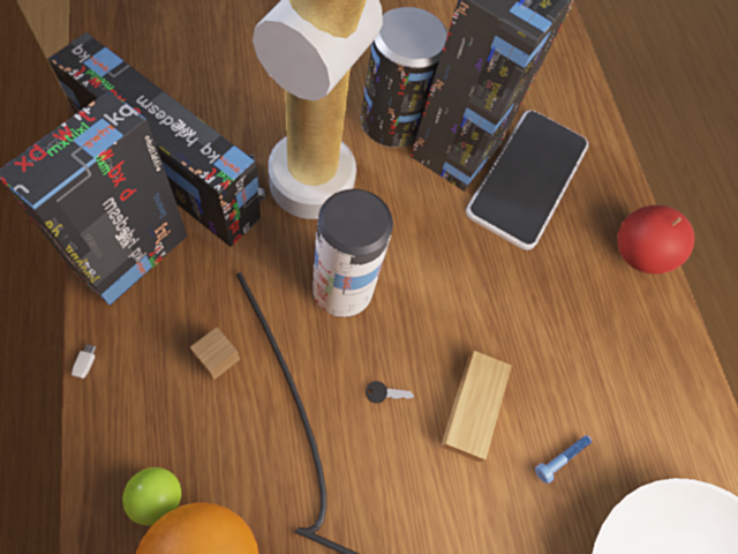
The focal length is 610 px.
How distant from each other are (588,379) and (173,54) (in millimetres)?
517

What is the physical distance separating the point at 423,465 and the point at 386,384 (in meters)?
0.07

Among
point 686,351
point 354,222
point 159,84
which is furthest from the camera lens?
point 159,84

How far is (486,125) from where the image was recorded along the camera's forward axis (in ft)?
1.67

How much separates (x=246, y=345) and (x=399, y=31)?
295 mm

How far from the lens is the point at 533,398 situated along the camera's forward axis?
20.60 inches

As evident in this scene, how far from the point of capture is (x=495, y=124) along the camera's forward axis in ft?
1.65

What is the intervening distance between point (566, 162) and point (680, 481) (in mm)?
316

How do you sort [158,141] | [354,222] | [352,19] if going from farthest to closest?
1. [158,141]
2. [354,222]
3. [352,19]

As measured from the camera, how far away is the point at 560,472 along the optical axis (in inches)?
19.72

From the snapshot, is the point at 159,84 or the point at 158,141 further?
the point at 159,84

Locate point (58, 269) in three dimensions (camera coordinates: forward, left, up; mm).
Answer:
(1316, 675, 16)

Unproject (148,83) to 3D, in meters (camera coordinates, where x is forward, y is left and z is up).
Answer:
(0.494, 0.180, 0.157)

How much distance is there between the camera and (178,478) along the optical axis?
0.47m

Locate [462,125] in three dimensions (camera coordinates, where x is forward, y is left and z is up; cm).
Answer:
(52.7, -8.2, 13.2)

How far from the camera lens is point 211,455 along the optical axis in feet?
1.56

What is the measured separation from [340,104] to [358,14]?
0.09 meters

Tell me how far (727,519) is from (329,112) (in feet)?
1.45

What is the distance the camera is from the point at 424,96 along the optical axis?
54.4 centimetres

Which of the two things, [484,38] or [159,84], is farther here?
[159,84]

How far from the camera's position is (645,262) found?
549mm

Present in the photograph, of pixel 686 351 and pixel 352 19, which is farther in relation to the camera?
pixel 686 351

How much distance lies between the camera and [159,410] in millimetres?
485
